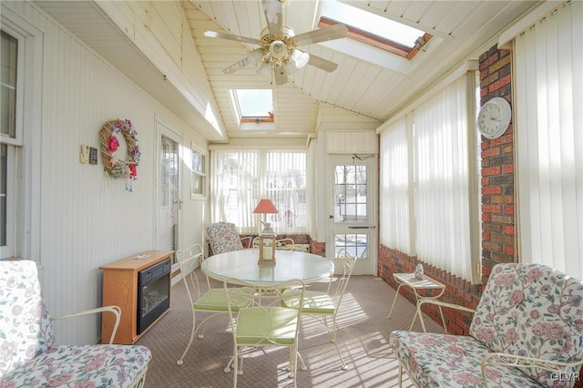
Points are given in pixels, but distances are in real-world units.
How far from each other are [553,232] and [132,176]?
357 cm

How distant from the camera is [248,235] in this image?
557 cm

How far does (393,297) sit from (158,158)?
3694mm

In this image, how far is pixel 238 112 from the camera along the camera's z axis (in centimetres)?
534

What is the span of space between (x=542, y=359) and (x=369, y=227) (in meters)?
3.29

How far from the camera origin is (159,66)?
2.64 m

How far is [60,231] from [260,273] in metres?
1.56

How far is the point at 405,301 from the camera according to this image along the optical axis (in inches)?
134

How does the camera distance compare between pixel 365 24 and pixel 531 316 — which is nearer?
pixel 531 316

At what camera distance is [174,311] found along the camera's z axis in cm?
306

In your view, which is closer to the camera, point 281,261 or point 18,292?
point 18,292

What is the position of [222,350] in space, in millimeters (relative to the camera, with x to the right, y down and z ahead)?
(-603, 1369, 2295)

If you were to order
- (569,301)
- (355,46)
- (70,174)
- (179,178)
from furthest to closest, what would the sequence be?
1. (179,178)
2. (355,46)
3. (70,174)
4. (569,301)

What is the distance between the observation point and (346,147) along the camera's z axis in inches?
176

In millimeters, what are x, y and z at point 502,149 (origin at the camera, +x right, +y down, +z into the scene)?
(1659, -348, 2061)

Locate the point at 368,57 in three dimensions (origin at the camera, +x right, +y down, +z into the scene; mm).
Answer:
(909, -1609, 3094)

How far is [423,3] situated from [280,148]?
3820 mm

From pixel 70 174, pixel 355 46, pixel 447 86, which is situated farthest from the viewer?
pixel 355 46

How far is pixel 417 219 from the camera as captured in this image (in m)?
3.19

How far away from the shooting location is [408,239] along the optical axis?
3.39 meters

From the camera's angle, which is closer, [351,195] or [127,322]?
[127,322]

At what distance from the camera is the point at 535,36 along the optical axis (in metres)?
1.76

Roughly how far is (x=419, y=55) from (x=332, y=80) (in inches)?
49.5
